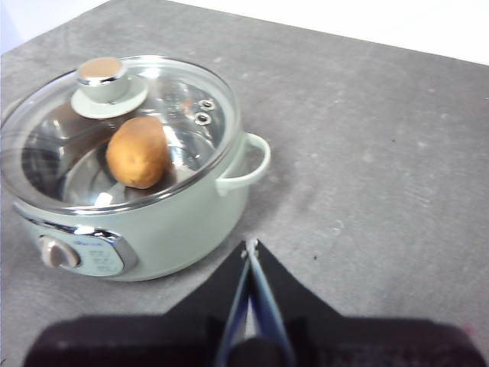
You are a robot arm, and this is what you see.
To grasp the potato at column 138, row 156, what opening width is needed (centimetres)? Best guess: 6.5 cm.
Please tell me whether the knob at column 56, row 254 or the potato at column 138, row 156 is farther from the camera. The potato.
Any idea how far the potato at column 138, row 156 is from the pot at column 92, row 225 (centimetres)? Estimated: 10.7 cm.
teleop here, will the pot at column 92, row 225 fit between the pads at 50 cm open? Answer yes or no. Yes.
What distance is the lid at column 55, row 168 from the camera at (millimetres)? 401 mm or so.
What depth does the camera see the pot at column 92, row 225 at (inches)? Roughly 11.0 in.
